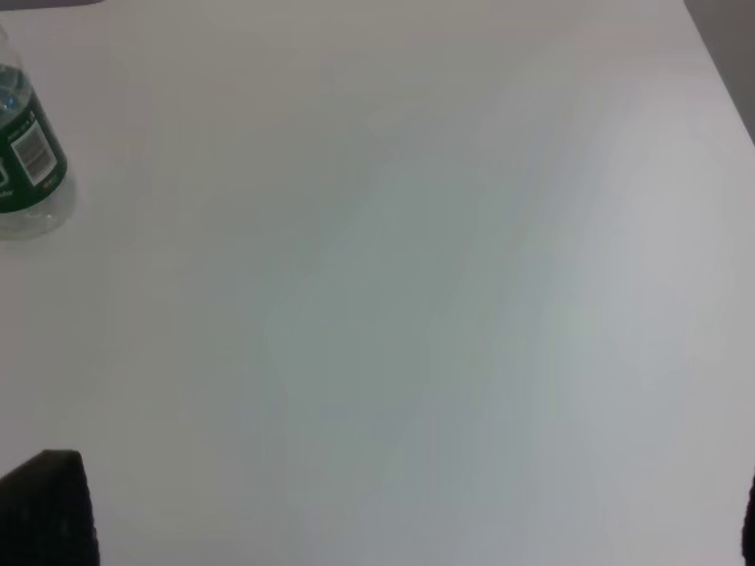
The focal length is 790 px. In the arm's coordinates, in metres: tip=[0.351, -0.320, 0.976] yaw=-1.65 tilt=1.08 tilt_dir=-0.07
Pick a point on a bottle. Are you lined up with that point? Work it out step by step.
Bottle: at (16, 158)
Where the gripper would land if lowered vertically: below the image
Offset right in the image ≈ -0.190 m
Offset up in the image ≈ 0.253 m
Image right, in the arm's axes = (cos(yaw), sin(yaw)) = (cos(-1.65), sin(-1.65)) = (-0.079, -0.997)
Image up, in the arm's axes = (-sin(yaw), cos(yaw)) = (0.997, -0.079)
Move = offset right × image right + offset up × image up = -0.190 × (-0.079, -0.997) + 0.253 × (0.997, -0.079) = (0.267, 0.169) m
Goal = tip + move = (0.351, -0.320) + (0.267, 0.169) = (0.618, -0.151) m
Distance to move = √(0.267² + 0.169²) = 0.316 m
Lined up (within 0.02 m)? 0.316 ≥ 0.02, so no
